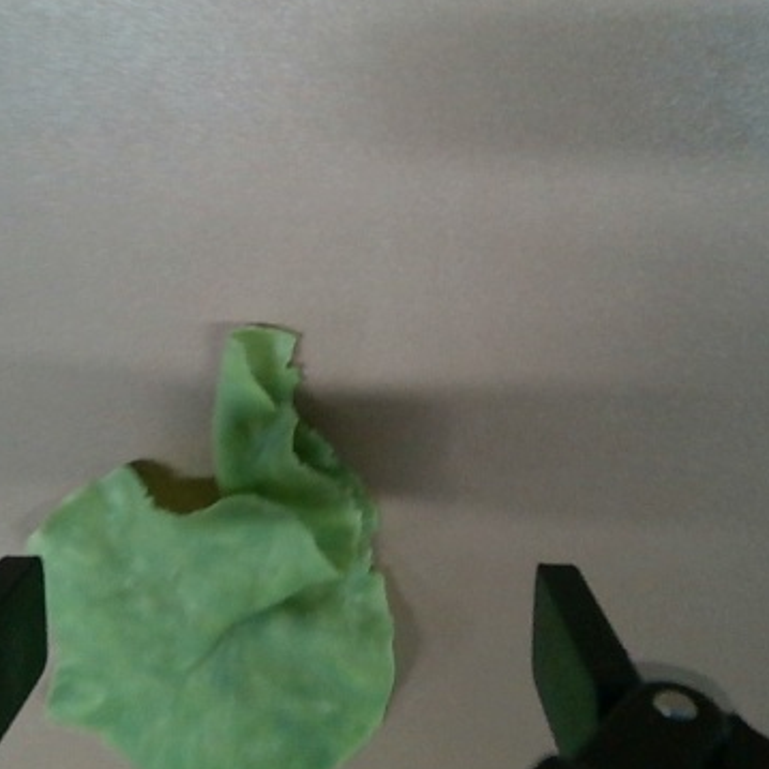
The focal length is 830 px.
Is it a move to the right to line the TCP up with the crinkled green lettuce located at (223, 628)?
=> Nope
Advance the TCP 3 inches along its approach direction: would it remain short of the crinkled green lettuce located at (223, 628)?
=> Nope
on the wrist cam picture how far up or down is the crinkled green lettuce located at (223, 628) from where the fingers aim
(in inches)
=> 1.3 inches down
